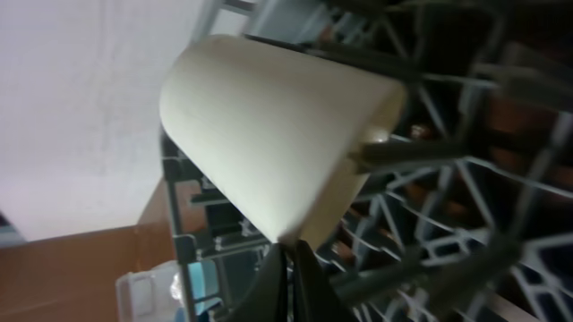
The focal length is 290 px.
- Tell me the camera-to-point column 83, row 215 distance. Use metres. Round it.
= 0.90
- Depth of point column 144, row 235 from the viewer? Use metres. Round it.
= 1.03
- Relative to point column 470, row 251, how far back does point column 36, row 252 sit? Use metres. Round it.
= 0.88
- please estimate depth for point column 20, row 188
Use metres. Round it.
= 0.62
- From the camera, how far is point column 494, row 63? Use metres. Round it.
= 0.14
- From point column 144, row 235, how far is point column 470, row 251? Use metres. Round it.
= 1.09
